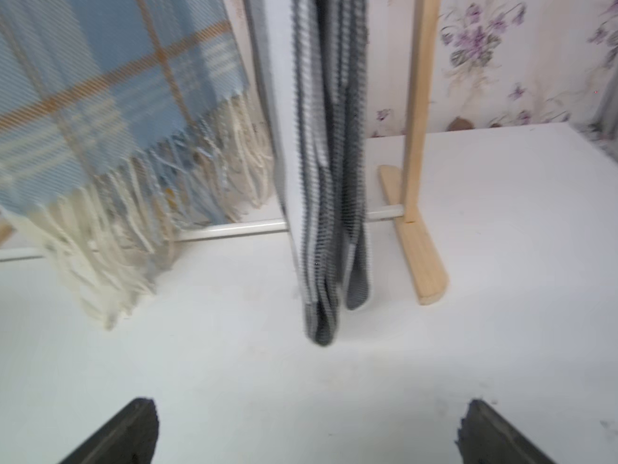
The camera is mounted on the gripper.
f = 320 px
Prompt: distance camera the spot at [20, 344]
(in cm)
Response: 30.5 centimeters.

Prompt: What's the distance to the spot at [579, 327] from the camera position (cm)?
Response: 26.1 centimeters.

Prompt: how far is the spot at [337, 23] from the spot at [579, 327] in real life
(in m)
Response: 0.290 meters.

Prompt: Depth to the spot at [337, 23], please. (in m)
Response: 0.121 meters.

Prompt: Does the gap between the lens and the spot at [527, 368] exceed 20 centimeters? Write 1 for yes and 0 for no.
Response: 1

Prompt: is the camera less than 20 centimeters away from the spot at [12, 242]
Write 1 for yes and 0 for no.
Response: 0

